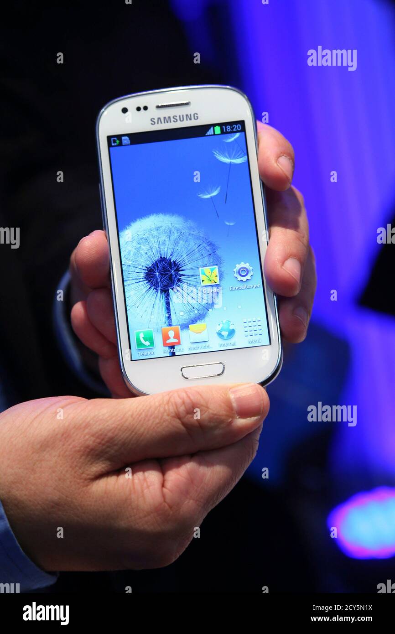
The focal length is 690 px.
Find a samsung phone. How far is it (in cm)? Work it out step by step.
Position in the image: (188, 237)
Edge pixels: (170, 88), (203, 382)
Span in the image = √((203 − 170)² + (382 − 88)²) = 296 px
Physical span ≈ 12.0 cm
Distance from the camera = focal length × physical span / span in the image = 690 × 12.0 / 296 = 28.0 cm
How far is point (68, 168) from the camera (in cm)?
37.1
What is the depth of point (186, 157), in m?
0.283
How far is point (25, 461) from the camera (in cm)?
24.8
